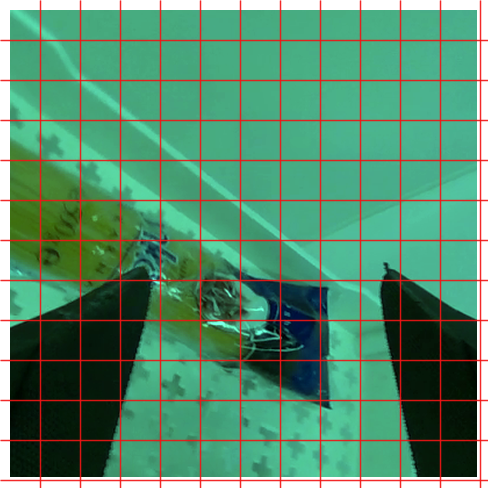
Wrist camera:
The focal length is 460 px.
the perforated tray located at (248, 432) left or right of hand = Left.
